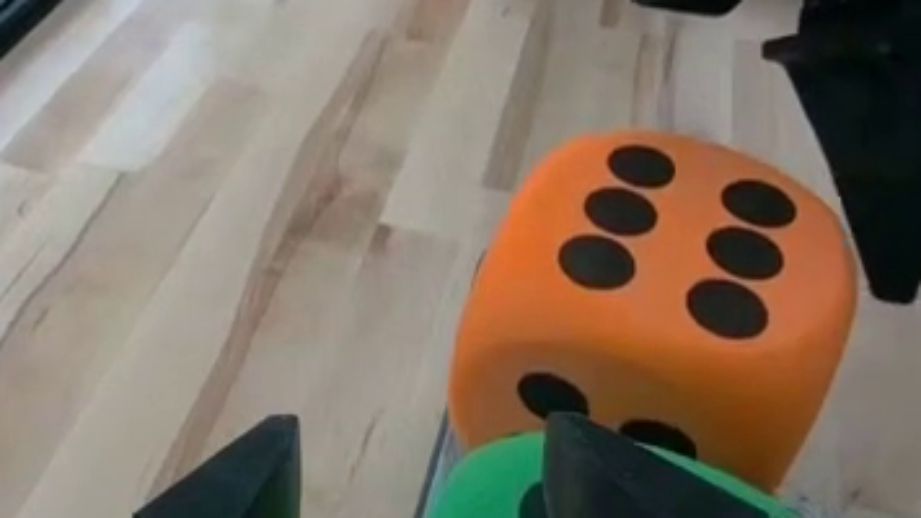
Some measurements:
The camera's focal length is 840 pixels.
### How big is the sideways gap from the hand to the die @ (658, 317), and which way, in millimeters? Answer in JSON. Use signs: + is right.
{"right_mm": 54}

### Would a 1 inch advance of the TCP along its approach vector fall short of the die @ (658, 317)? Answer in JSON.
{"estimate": true}

